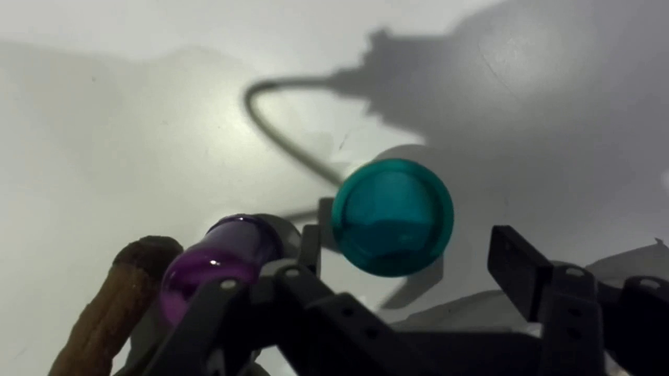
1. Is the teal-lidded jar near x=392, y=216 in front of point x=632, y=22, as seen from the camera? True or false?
True.
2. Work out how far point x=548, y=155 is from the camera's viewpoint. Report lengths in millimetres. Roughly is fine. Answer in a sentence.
The camera's distance to point x=548, y=155 comes out to 205mm.
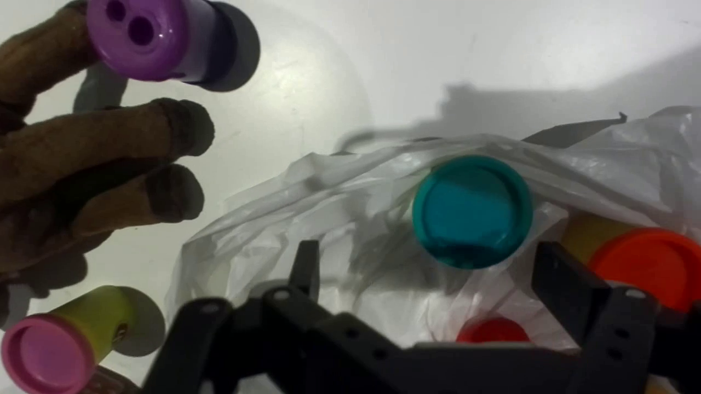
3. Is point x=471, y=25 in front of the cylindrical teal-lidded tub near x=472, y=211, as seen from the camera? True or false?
False.
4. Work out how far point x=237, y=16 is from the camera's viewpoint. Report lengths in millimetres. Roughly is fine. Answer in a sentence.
The camera's distance to point x=237, y=16 comes out to 219mm.
